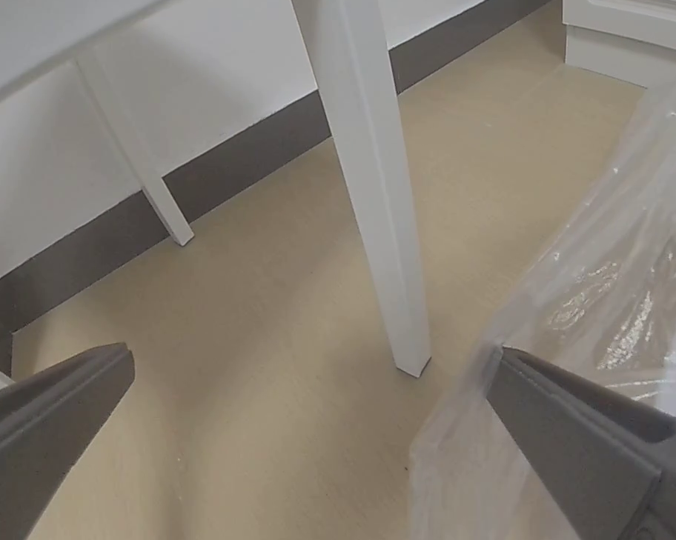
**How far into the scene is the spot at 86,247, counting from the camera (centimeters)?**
48.7

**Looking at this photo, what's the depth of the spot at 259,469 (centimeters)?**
33.1

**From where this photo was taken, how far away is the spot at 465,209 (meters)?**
0.469

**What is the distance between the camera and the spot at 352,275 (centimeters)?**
44.8

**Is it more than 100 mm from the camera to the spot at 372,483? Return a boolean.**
True

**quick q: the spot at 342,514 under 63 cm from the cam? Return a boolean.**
True

